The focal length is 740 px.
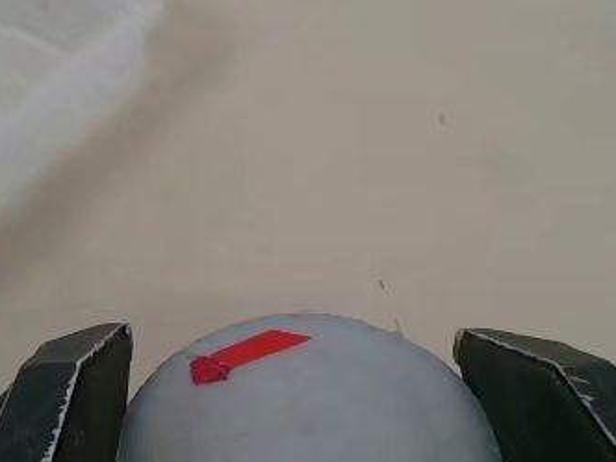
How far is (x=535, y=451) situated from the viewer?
0.08m

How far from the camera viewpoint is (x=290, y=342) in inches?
3.70

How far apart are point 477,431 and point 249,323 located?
32 mm

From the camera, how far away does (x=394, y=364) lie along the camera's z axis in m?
0.09

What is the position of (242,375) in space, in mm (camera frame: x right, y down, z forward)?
(-8, 18, 89)

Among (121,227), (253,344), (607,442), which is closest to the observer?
(607,442)

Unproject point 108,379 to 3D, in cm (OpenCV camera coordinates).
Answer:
(-2.3, 1.8, 8.4)

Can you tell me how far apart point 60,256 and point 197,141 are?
0.135 ft

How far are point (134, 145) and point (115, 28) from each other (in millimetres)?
28

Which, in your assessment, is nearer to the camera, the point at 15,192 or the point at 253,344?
the point at 253,344

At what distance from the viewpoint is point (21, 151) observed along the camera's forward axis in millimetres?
155

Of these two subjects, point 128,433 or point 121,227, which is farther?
point 121,227

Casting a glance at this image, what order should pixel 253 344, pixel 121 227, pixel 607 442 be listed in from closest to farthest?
pixel 607 442
pixel 253 344
pixel 121 227

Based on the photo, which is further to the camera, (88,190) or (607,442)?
(88,190)

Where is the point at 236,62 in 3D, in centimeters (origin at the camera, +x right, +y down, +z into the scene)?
(-1.8, -4.1, 18.2)

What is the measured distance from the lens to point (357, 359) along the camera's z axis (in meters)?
0.09

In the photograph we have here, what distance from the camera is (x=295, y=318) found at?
0.322ft

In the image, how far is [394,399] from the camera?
0.09 m

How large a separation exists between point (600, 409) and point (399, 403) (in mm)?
23

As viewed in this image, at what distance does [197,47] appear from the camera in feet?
0.61

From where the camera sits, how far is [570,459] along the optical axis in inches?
2.85

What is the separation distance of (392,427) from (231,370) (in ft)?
0.07
